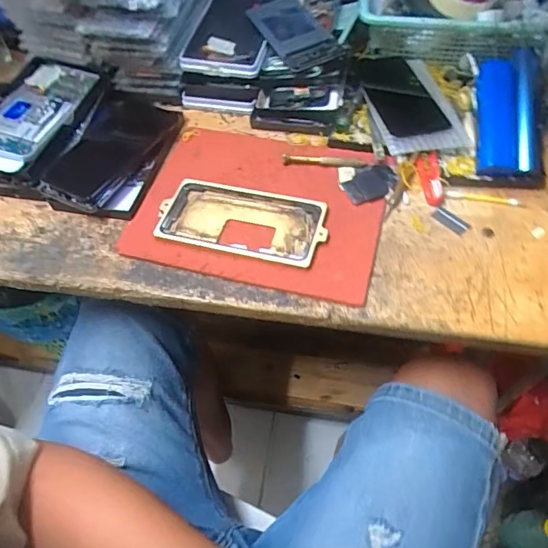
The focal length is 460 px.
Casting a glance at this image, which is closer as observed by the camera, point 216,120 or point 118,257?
point 118,257

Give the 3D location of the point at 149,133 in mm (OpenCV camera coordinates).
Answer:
(-166, -186, 612)

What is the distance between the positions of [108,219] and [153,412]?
21.3 centimetres

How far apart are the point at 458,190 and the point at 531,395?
0.411 m

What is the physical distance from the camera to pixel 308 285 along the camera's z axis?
0.426 metres

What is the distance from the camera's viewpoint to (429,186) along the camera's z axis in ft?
1.600

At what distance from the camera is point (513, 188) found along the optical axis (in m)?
0.477

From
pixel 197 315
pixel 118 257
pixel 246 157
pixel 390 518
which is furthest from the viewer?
pixel 197 315

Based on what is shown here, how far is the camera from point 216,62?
1.806 ft

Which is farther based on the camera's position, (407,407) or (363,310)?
(407,407)

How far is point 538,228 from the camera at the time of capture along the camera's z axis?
452 millimetres

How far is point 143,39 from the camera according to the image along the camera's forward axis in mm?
501

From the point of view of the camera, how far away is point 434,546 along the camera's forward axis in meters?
0.391

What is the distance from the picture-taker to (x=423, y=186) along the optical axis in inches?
19.25

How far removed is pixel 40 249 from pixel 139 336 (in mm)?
142

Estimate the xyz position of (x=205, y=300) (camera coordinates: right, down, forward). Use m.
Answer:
(-0.064, 0.025, 0.431)

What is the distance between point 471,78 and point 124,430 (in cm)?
56.7

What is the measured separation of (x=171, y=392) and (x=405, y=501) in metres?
0.273

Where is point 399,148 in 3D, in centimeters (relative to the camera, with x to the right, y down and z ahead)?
(13.6, -13.6, 50.0)

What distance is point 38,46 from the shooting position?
53.5 cm

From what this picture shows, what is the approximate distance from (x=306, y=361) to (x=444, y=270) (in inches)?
23.50

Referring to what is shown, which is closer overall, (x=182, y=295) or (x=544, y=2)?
(x=182, y=295)

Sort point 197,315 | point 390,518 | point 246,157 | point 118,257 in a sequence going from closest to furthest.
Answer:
point 390,518 → point 118,257 → point 246,157 → point 197,315
